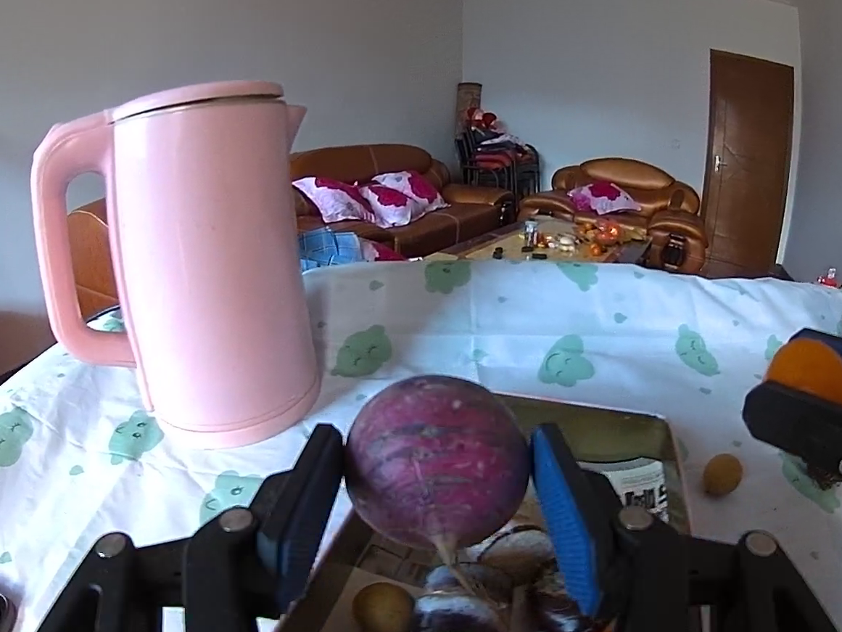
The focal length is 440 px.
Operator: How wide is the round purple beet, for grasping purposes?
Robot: 47 millimetres.
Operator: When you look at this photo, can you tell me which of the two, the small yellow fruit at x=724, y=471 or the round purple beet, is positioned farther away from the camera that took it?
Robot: The small yellow fruit.
